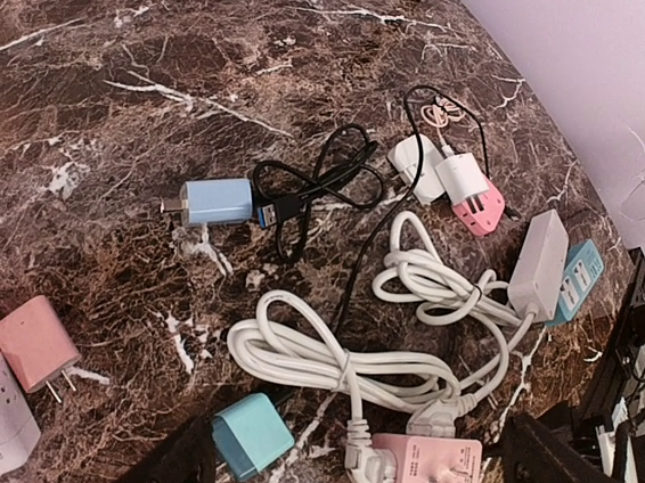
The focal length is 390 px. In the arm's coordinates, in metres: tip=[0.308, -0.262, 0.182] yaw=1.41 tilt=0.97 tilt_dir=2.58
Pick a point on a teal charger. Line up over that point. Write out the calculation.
Teal charger: at (252, 435)
Going straight down, the gripper lands at: (242, 418)
Error right in the image ≈ 0.006 m
Error up in the image ≈ -0.010 m
Image right, in the arm's axes = (cos(yaw), sin(yaw)) = (cos(1.41), sin(1.41)) = (0.160, 0.987)
Image up, in the arm's axes = (-sin(yaw), cos(yaw)) = (-0.987, 0.160)
Move = error right × image right + error up × image up = 0.006 × (0.160, 0.987) + (-0.010) × (-0.987, 0.160) = (0.011, 0.004) m
New position = tip + move = (0.308, -0.262) + (0.011, 0.004) = (0.319, -0.258) m
Length of the move = √(0.011² + 0.004²) = 0.012 m
Already lined up (within 0.02 m)? 0.012 < 0.02, so yes
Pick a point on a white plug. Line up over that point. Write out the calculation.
White plug: at (403, 156)
Going straight down, the gripper lands at: (242, 418)
Error right in the image ≈ 0.134 m
Error up in the image ≈ 0.232 m
Image right, in the arm's axes = (cos(yaw), sin(yaw)) = (cos(1.41), sin(1.41)) = (0.160, 0.987)
Image up, in the arm's axes = (-sin(yaw), cos(yaw)) = (-0.987, 0.160)
Move = error right × image right + error up × image up = 0.134 × (0.160, 0.987) + 0.232 × (-0.987, 0.160) = (-0.208, 0.169) m
New position = tip + move = (0.308, -0.262) + (-0.208, 0.169) = (0.100, -0.093) m
Length of the move = √((-0.208)² + 0.169²) = 0.268 m
Already lined up (within 0.02 m)? 0.268 ≥ 0.02, so no
